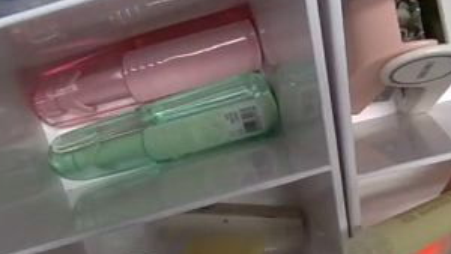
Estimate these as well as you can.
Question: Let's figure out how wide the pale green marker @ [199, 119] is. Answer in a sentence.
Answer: In reality, the pale green marker @ [199, 119] is 0.021 m wide.

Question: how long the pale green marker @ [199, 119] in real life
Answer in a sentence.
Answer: From one end to the other, the pale green marker @ [199, 119] is roughly 0.085 m.

